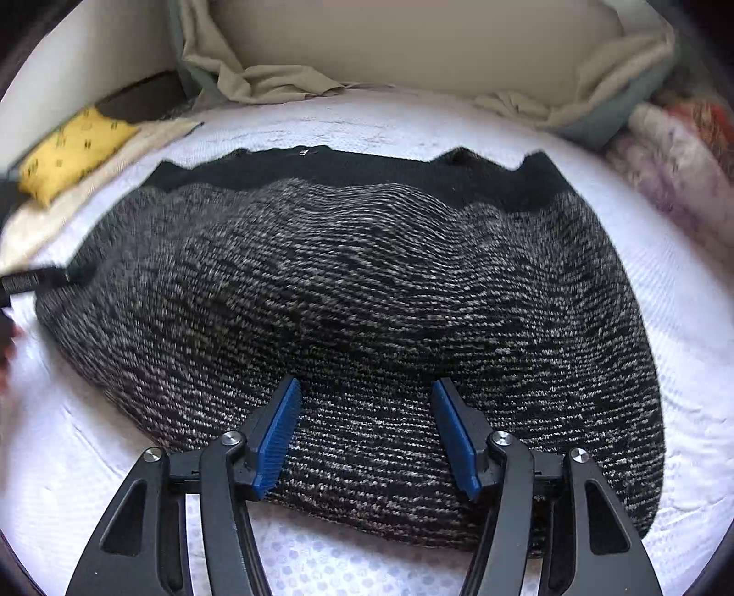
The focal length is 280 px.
Between the surface at (x=551, y=286) and the surface at (x=547, y=427), how far is it? 75 millimeters
Can you tell me which is farther away, the surface at (x=352, y=526) or the surface at (x=322, y=333)? the surface at (x=322, y=333)
How far is the surface at (x=441, y=538) from the surface at (x=592, y=381)? 91 millimeters
Could you check which is nearer to the camera, the surface at (x=551, y=286) or the surface at (x=441, y=538)? the surface at (x=441, y=538)
How much distance separates the camera from the surface at (x=592, y=381)? 92 millimeters
Find out if the surface at (x=383, y=362) is farther than 45 millimeters from the camera
(Y/N) Y
Could you estimate how far the surface at (x=547, y=427) is from the camera? 88 millimeters
